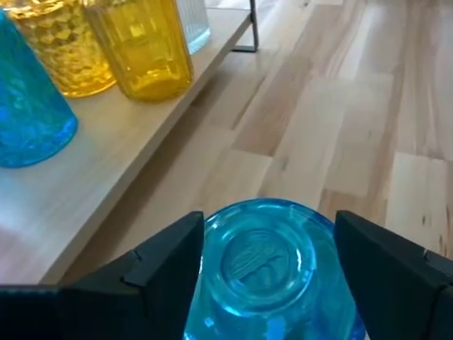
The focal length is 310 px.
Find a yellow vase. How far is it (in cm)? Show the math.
Pixel: (136, 25)
Edge pixels: (106, 54), (184, 34)
Apparent size = √((184 − 106)² + (54 − 34)²) = 81 px
Physical size ≈ 5.7 cm
Depth = focal length × physical size / apparent size = 310 × 5.7 / 81 = 21.8 cm
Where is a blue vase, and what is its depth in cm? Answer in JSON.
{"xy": [8, 116], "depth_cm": 19.0}
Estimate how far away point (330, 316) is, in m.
0.11
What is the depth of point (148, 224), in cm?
22.0
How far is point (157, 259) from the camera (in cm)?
6.9
